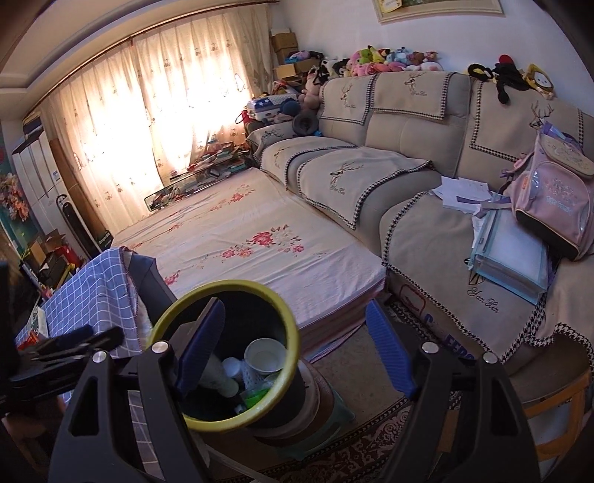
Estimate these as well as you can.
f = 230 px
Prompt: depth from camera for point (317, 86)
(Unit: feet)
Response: Approx. 6.1 ft.

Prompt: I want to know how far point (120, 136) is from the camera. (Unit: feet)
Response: Approx. 6.1 ft.

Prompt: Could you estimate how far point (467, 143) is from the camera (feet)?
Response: Approx. 2.7 ft.

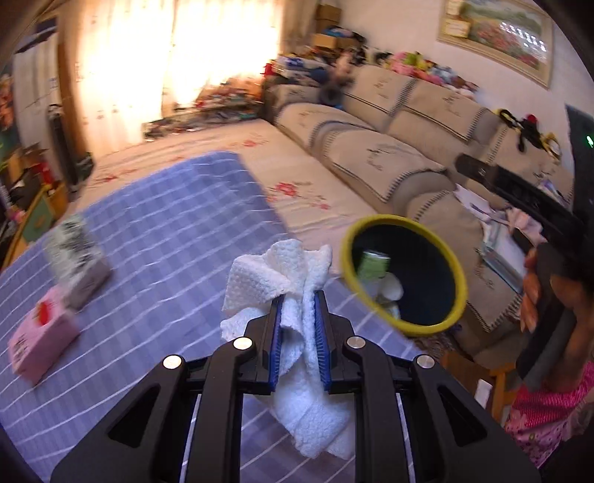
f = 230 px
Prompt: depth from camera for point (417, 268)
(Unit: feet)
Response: Approx. 1.4 ft.

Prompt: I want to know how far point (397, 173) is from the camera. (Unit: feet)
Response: Approx. 3.3 ft.

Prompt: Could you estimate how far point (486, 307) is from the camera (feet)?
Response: Approx. 2.1 ft.

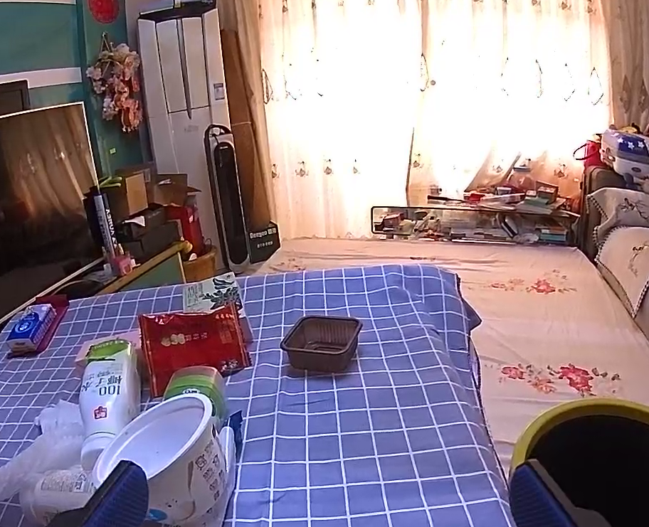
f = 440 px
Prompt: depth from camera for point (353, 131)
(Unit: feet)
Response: Approx. 9.4 ft.

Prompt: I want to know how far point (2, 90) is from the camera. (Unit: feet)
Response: Approx. 5.0 ft.

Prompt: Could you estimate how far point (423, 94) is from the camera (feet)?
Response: Approx. 8.8 ft.

